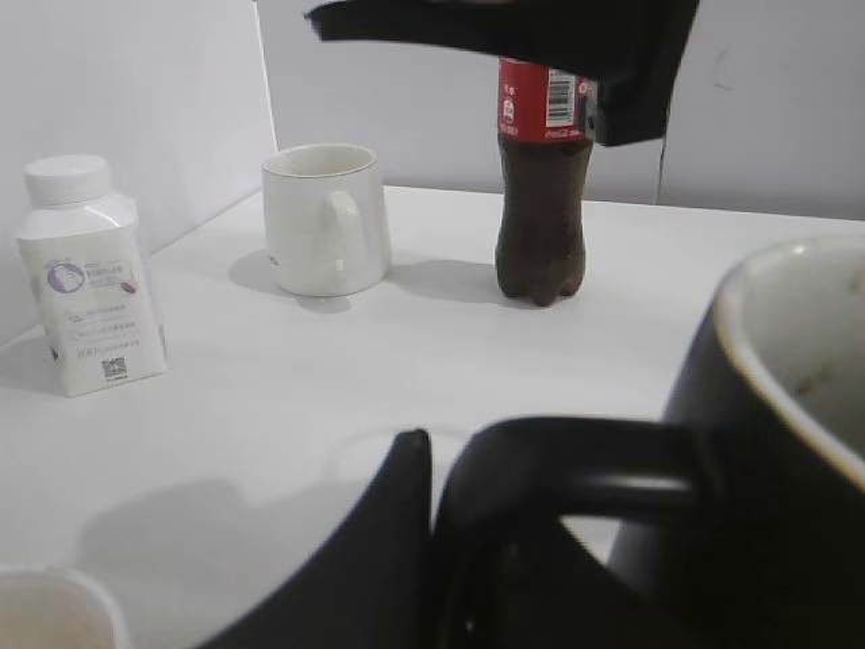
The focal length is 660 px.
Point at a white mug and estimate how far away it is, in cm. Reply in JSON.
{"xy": [326, 218], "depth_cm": 44.4}
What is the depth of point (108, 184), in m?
0.363
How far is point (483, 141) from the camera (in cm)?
67.6
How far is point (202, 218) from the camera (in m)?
0.622
